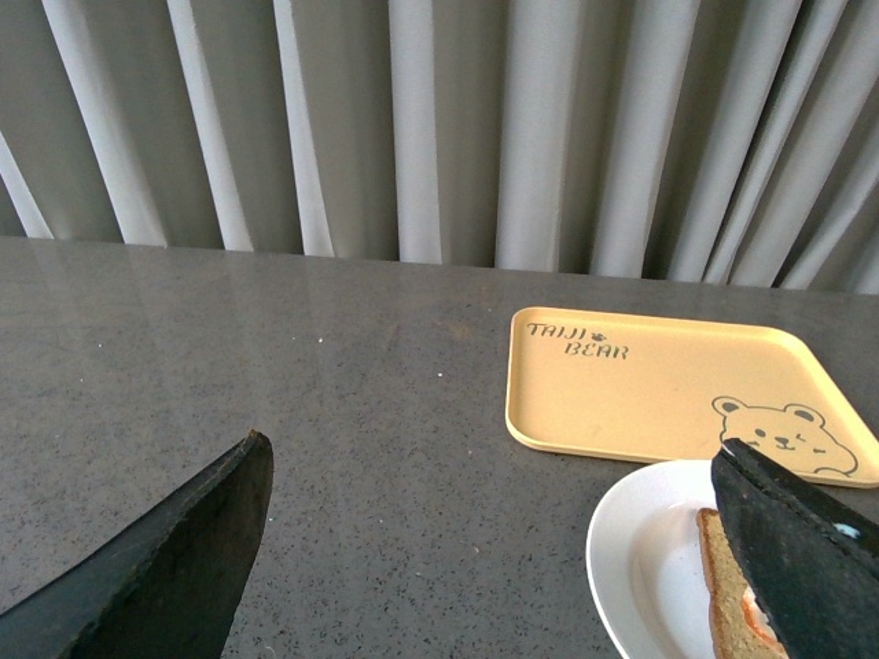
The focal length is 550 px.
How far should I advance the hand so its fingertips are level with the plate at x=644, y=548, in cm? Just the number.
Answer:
16.0
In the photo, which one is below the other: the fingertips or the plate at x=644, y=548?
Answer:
the plate at x=644, y=548
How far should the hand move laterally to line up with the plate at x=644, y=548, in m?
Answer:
right 0.125
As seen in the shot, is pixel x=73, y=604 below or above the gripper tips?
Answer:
below
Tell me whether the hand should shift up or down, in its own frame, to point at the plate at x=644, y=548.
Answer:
down
